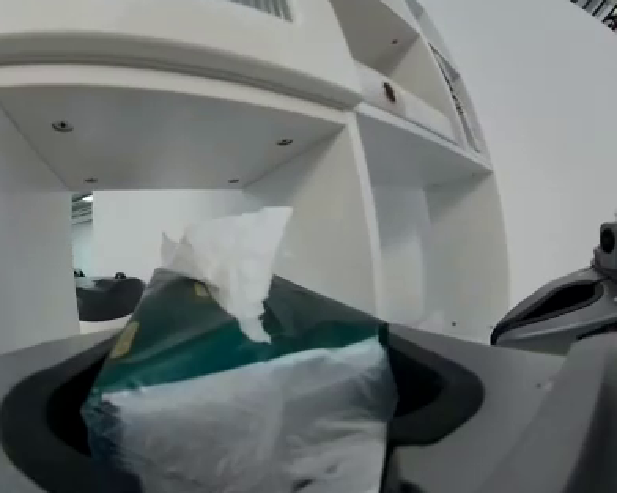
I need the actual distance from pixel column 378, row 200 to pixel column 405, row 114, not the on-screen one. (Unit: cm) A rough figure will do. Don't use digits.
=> Sixty-nine centimetres
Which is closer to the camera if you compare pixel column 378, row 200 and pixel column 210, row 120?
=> Pixel column 210, row 120
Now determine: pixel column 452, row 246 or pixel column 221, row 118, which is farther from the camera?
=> Pixel column 452, row 246
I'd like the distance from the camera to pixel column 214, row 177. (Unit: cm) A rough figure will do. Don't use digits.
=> Twenty-eight centimetres
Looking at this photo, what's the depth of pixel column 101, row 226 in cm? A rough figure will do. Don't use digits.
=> One hundred three centimetres
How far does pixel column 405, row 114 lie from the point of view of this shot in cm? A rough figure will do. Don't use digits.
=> Twenty-seven centimetres
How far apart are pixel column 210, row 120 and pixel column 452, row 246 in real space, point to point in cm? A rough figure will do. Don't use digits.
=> Eighty-five centimetres
